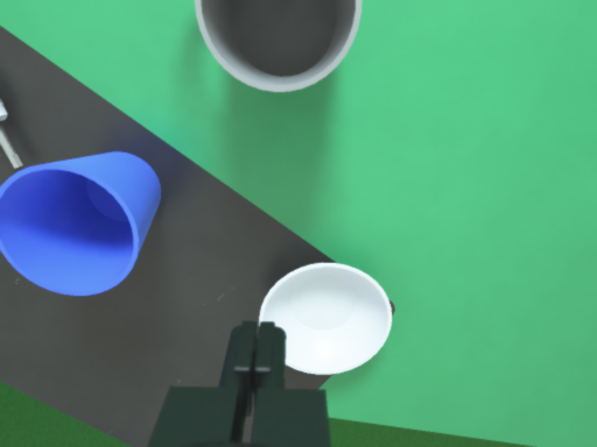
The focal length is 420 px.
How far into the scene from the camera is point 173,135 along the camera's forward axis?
32.9 centimetres

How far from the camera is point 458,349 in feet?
1.349

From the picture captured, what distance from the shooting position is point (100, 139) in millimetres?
329

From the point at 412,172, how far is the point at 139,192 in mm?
211

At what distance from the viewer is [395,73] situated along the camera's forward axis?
1.030 feet

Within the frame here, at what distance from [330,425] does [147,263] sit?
1314 millimetres

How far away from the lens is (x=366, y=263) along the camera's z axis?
374mm

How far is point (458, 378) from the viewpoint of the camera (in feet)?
1.394

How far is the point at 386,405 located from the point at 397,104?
0.307 meters

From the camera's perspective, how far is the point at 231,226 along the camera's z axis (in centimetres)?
35.8

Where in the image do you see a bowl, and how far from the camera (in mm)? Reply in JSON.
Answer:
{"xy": [329, 317], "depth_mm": 390}

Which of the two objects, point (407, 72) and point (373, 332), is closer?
point (407, 72)

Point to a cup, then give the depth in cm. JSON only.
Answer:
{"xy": [78, 220], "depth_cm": 32.4}

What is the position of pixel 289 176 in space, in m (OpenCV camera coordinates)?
(-0.007, -0.039, 0.343)

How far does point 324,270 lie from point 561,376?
0.911 feet

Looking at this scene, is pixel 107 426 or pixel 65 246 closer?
pixel 65 246

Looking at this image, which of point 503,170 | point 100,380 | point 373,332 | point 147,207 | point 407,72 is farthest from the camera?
point 100,380

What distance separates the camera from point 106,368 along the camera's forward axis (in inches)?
16.29

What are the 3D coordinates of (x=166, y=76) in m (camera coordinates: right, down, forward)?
(-0.099, -0.111, 0.313)
